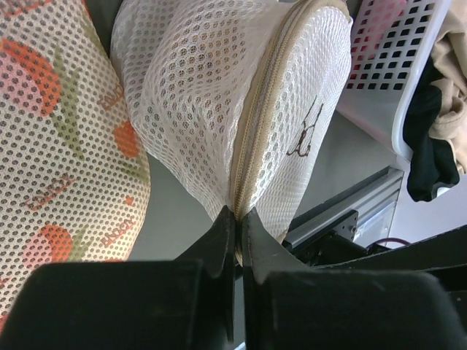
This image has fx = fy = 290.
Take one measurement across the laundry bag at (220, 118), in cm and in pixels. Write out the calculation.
True size: about 11.9 cm
Edge pixels: (130, 118), (330, 118)
Size in the image = 330 - 130 = 200 px
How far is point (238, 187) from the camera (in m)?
0.12
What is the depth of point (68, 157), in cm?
13.6
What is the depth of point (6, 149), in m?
0.12
